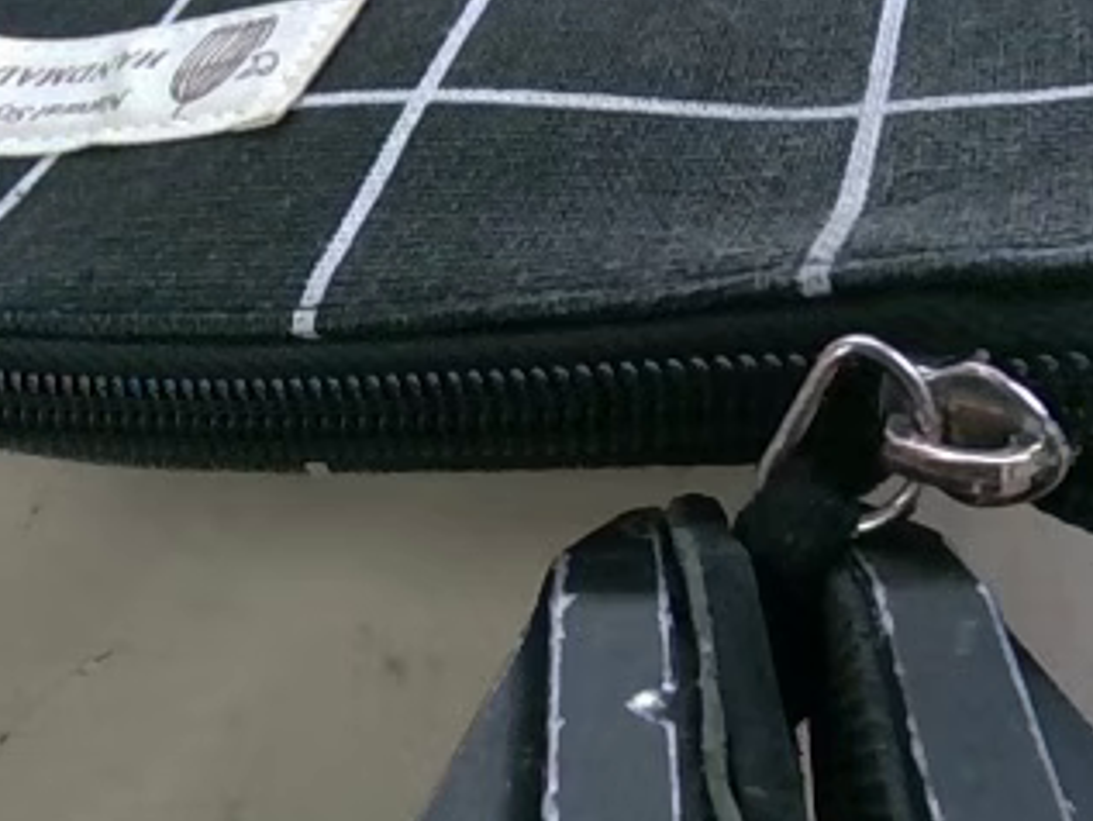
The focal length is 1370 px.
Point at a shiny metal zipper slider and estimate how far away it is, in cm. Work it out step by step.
Pixel: (974, 436)
Opposite edges: (885, 526), (964, 361)
Span in the image = sqrt((964 - 885)^2 + (526 - 361)^2) = 183 px
True span ≈ 1.2 cm
Depth = focal length * true span / span in the image = 1370 * 1.2 / 183 = 9.0 cm
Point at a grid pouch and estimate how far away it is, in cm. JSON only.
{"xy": [691, 105], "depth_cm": 11.7}
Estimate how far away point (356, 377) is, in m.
0.103
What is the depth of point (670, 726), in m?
0.068
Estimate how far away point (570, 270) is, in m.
0.101
